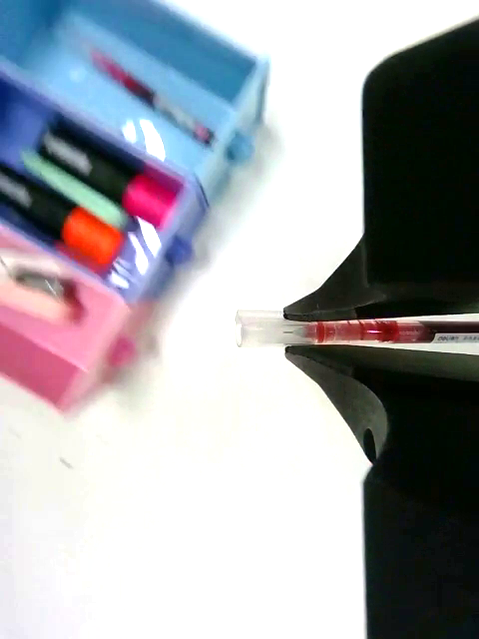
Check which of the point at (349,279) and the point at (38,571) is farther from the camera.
point at (38,571)
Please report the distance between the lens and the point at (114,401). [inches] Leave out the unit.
11.3
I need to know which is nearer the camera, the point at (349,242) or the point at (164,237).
point at (164,237)
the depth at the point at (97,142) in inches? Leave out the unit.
9.8
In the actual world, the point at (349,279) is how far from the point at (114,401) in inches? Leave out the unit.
9.6
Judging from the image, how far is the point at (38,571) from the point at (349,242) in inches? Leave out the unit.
13.3
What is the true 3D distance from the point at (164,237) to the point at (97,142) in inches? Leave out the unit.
3.7
